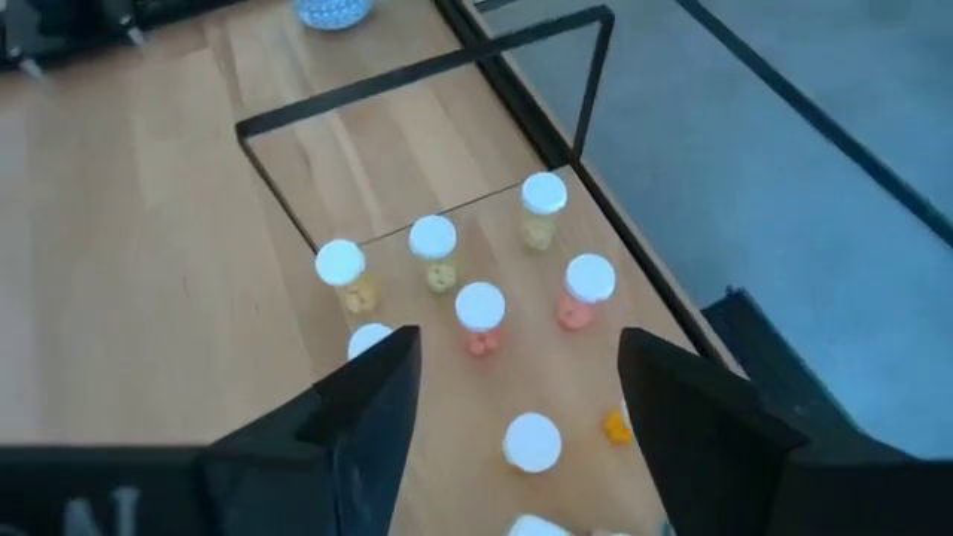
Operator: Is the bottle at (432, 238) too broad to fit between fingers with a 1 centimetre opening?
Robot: Yes
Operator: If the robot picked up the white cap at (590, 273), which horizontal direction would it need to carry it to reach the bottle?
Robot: Left
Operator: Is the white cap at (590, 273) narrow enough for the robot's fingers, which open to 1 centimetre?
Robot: No
